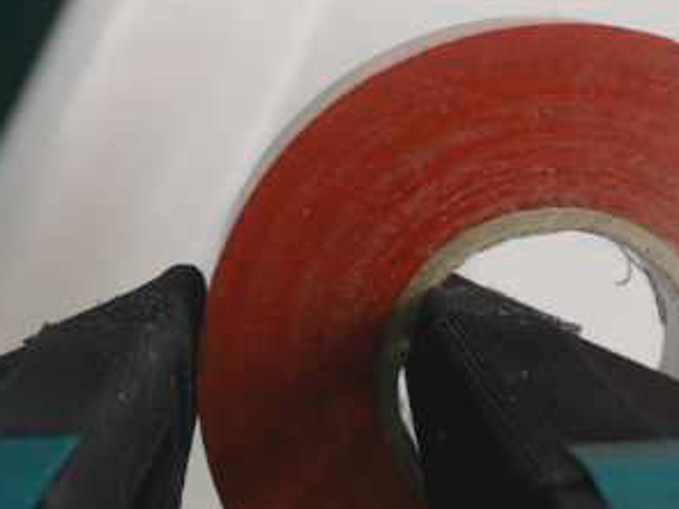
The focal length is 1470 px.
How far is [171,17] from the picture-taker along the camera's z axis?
0.23m

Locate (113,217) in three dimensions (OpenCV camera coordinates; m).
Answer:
(-0.035, -0.006, 0.224)

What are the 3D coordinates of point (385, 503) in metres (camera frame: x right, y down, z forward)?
(0.005, 0.026, 0.151)

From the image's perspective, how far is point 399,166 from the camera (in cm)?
14.6

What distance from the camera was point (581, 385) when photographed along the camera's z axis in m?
0.10

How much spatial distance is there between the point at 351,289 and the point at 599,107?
30 mm

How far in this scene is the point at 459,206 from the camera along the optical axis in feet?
0.48

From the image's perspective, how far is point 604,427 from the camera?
0.10 metres

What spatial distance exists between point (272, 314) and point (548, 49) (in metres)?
0.04

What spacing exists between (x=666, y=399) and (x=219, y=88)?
0.15 meters

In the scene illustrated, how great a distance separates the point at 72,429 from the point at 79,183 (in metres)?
0.13

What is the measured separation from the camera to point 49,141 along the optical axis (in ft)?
0.73

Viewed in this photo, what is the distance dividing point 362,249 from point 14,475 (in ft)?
0.23

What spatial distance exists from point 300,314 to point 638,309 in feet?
0.31

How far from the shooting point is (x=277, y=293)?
148 millimetres

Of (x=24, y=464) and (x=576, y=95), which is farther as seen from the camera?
(x=576, y=95)

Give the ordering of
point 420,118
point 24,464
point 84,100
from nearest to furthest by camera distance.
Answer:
point 24,464 < point 420,118 < point 84,100

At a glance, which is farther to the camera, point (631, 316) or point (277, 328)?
point (631, 316)

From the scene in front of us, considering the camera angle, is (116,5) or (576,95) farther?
(116,5)

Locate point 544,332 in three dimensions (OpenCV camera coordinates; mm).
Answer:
(16, 6, 119)

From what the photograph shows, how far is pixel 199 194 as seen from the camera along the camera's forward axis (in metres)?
0.23

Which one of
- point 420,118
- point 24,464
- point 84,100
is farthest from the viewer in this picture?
point 84,100

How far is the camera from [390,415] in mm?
150
